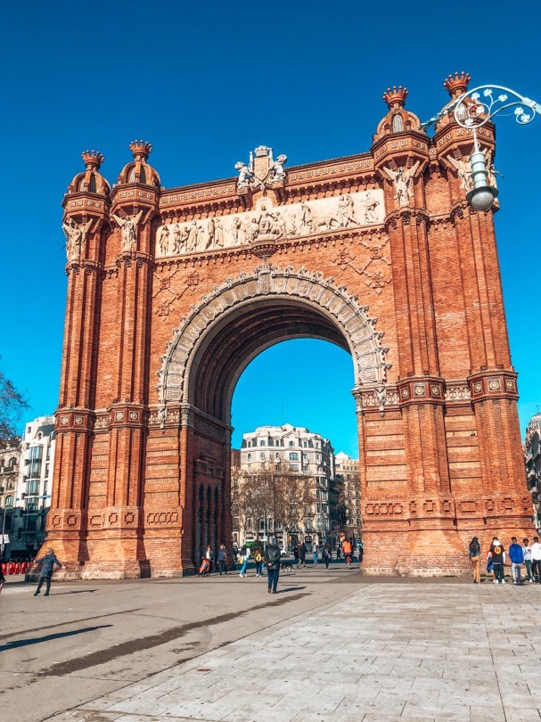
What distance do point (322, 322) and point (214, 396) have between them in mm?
6894

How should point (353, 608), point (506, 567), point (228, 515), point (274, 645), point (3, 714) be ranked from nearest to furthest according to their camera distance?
point (3, 714)
point (274, 645)
point (353, 608)
point (506, 567)
point (228, 515)

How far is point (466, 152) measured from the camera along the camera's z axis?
87.5 ft

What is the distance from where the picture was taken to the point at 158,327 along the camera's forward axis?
98.6ft

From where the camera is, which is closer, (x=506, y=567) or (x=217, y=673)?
(x=217, y=673)

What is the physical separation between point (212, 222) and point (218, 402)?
30.9 ft

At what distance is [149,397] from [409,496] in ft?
42.2

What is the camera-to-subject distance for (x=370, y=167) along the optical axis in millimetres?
28580

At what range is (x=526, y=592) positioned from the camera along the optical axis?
17.7 metres

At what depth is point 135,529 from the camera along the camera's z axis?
26521 mm

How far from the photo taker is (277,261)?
29.3 m

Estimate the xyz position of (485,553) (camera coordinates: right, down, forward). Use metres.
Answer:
(8.03, 7.21, 22.75)

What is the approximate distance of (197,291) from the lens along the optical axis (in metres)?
30.1

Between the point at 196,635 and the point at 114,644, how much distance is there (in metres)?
1.50

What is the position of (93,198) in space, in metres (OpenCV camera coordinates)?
(-8.95, -8.21, 31.01)

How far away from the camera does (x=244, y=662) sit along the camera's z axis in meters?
8.25

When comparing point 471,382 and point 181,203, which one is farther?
point 181,203

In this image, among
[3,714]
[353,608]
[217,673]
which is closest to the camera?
[3,714]

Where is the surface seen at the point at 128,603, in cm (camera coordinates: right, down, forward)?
(-391, 667, 1675)

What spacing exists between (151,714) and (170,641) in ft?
15.0

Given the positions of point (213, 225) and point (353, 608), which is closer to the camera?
point (353, 608)

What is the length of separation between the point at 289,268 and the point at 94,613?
18.4 meters

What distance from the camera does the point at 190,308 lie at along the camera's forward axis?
29.9 meters
